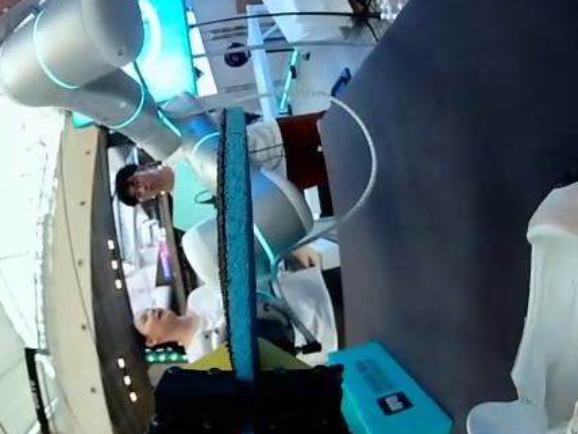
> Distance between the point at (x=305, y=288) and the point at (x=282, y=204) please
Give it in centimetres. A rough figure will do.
86 centimetres
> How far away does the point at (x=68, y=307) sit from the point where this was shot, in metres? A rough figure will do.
4.07 metres
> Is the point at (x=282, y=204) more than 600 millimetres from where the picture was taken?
no
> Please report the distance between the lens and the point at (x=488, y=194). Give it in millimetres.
280 millimetres
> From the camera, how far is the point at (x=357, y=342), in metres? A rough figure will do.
0.84 metres
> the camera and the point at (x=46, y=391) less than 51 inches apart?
no
